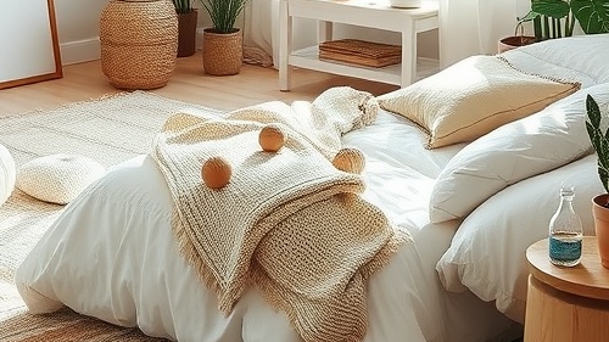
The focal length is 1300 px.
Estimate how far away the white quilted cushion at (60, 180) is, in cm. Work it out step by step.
Opposite edges: (20, 168), (102, 176)
True size ≈ 27.3 cm
Apparent size = sqrt((102 - 20)^2 + (176 - 168)^2) = 82 px
Depth = focal length * true size / apparent size = 1300 * 27.3 / 82 = 432.8 cm
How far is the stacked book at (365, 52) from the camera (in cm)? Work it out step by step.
Opposite edges: (318, 48), (401, 59)
True size ≈ 36.4 cm
Apparent size = sqrt((401 - 318)^2 + (59 - 48)^2) = 84 px
Depth = focal length * true size / apparent size = 1300 * 36.4 / 84 = 563.3 cm
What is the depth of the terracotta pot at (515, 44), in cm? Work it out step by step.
Opposite edges: (497, 49), (535, 38)
True size ≈ 15.1 cm
Apparent size = sqrt((535 - 497)^2 + (49 - 38)^2) = 40 px
Depth = focal length * true size / apparent size = 1300 * 15.1 / 40 = 490.8 cm
